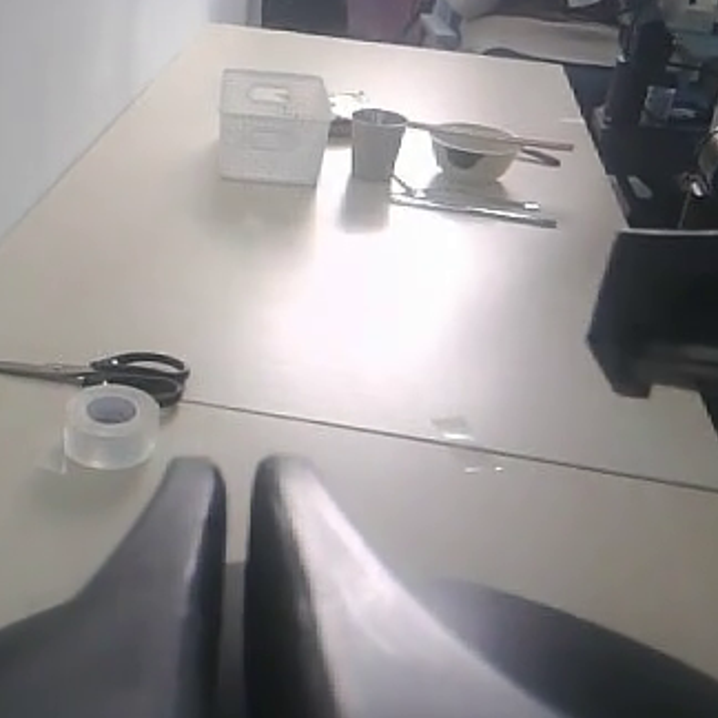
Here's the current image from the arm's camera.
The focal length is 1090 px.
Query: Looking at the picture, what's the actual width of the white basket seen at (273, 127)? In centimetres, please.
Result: 12.2 centimetres
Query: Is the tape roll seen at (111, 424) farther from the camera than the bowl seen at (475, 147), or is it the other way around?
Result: the bowl
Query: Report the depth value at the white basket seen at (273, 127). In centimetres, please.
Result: 125.1 centimetres
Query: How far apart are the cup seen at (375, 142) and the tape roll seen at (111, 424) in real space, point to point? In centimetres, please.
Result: 62.8 centimetres
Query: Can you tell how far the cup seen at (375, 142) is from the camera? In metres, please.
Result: 1.290 metres
